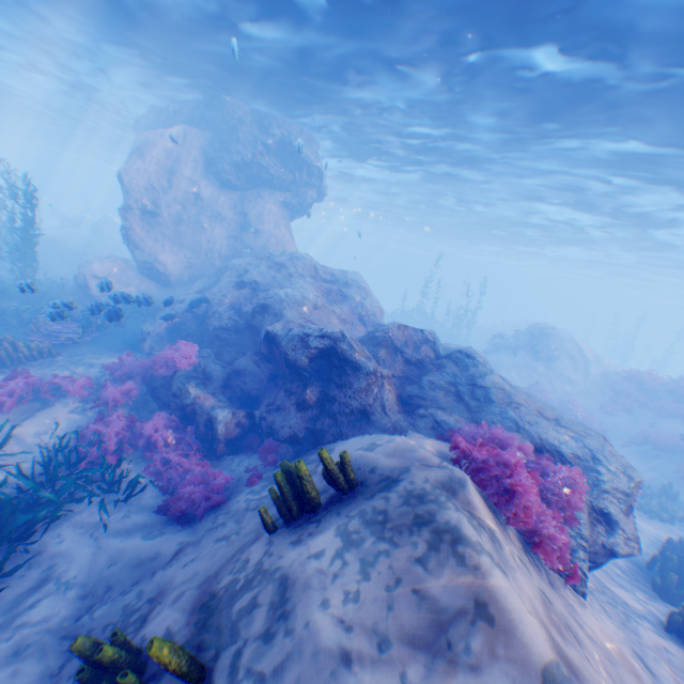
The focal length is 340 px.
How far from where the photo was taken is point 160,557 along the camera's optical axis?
5.31m

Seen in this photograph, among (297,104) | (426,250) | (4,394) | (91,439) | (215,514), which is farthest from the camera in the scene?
(426,250)

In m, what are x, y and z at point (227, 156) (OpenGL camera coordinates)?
(-6.23, 10.05, -18.53)

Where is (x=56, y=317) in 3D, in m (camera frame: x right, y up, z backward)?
(-7.77, 0.65, -9.29)

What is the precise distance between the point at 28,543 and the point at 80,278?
13.7m

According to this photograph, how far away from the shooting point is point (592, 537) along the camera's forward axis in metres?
6.08

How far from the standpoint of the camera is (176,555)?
17.2 feet

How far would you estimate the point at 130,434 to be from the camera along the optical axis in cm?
831

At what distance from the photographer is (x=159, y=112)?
2259cm

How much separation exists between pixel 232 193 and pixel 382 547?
2022 cm

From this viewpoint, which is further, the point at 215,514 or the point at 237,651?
the point at 215,514

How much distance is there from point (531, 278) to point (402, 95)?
76749mm

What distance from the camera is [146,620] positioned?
4.03 m

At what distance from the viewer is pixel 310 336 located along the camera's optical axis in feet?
28.1

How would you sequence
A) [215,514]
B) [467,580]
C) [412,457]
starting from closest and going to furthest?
[467,580] < [412,457] < [215,514]

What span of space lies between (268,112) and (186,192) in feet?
21.0

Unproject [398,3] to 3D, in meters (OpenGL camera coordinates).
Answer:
(1.56, 9.39, -9.49)

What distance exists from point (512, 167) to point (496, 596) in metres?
21.4

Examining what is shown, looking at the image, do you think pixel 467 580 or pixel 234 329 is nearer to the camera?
pixel 467 580

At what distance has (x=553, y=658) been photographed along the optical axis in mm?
2457

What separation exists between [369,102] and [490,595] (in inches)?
705

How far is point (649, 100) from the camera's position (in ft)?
36.1

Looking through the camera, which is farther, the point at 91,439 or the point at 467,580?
the point at 91,439
